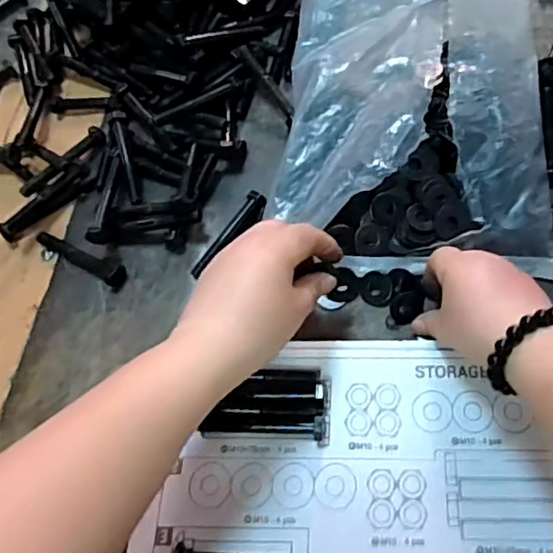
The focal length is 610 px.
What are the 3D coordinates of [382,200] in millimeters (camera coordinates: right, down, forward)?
(80, -55, 437)

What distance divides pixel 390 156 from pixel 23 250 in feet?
0.972

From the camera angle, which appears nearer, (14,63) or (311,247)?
(311,247)

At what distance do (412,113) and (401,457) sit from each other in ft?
0.764

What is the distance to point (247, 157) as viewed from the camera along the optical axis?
0.514 m

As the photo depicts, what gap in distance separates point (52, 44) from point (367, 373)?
16.73 inches

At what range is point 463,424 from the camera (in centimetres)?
37.5

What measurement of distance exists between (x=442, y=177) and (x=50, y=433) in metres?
0.301

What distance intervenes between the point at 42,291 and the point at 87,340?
0.058 meters

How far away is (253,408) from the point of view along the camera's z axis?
0.395 metres

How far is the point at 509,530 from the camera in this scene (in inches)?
13.59

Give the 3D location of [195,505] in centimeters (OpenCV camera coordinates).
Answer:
(-4.5, 13.8, 38.3)

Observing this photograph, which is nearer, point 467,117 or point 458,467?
point 458,467

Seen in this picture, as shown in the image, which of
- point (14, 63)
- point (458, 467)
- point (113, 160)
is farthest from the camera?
point (14, 63)

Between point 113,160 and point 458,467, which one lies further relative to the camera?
point 113,160

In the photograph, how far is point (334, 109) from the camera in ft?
1.499

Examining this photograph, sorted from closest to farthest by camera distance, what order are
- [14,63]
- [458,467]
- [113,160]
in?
1. [458,467]
2. [113,160]
3. [14,63]

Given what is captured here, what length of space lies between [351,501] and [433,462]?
0.181ft

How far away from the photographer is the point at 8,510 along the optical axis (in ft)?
0.874

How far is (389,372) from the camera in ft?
1.305

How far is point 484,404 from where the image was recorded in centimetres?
37.8

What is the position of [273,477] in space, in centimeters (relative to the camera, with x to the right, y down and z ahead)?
(0.2, 12.4, 38.4)

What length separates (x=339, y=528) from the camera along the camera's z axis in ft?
1.190
